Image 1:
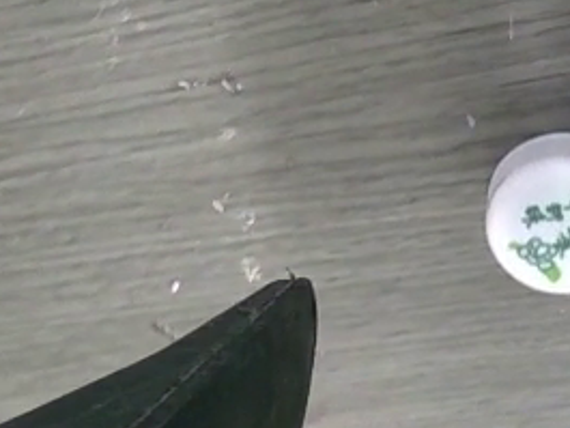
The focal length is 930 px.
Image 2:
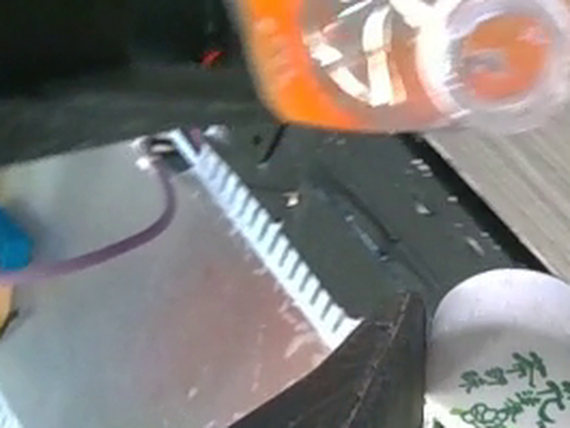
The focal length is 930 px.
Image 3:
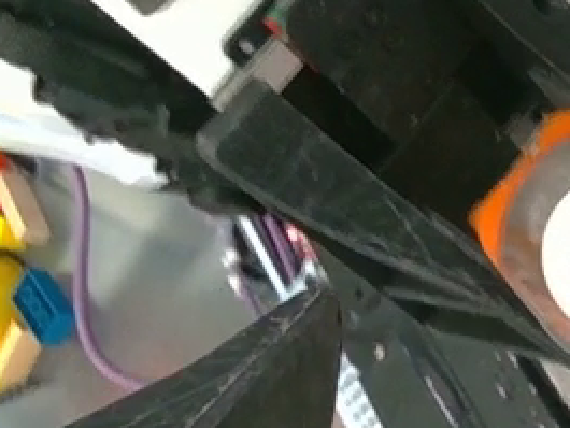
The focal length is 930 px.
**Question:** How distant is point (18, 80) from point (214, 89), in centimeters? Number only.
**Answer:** 17

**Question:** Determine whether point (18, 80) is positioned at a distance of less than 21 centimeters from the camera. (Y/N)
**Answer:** N.

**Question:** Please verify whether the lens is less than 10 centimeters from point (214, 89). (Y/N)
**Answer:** N.

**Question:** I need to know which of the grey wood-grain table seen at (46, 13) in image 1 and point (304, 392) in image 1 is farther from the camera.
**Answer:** grey wood-grain table seen at (46, 13) in image 1

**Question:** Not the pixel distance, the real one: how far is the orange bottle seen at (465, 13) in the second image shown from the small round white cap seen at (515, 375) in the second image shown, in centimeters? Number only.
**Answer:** 8

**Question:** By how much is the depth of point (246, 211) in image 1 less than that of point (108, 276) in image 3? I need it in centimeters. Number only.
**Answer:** 62

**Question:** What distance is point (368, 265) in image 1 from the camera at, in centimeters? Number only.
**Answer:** 20

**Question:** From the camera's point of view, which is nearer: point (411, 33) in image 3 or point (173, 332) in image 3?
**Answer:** point (411, 33) in image 3

